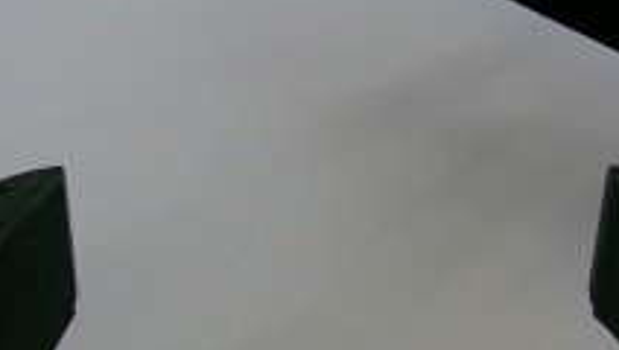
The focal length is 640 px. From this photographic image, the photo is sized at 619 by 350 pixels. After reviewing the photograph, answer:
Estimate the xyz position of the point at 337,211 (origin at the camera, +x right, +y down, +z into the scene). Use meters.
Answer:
(0.014, 0.018, 0.320)

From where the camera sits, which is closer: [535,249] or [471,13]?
[535,249]

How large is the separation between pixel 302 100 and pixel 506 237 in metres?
0.144

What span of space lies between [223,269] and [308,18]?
262mm

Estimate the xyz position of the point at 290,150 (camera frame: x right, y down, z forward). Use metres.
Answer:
(-0.011, -0.014, 0.349)

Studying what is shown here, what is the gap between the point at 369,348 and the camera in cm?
26.1

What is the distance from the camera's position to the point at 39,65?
355mm

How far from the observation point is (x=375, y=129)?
38.6 cm

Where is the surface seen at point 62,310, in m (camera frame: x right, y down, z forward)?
(-0.032, 0.017, 0.081)

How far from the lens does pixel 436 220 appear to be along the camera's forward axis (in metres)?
0.333

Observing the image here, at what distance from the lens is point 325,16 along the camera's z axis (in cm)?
49.1

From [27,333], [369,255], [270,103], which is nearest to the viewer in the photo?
[27,333]

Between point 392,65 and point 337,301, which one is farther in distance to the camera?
point 392,65

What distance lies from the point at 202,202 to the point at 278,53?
16.2cm

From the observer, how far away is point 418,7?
54.8 cm

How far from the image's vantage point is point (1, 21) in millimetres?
379

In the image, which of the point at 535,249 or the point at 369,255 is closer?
the point at 369,255

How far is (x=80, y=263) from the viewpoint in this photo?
258 millimetres

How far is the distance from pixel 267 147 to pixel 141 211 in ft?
0.281

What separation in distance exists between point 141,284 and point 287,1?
0.992 ft

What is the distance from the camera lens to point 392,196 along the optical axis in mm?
339

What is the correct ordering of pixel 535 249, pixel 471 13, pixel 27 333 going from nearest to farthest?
pixel 27 333
pixel 535 249
pixel 471 13

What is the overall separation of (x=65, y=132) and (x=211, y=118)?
8.0cm
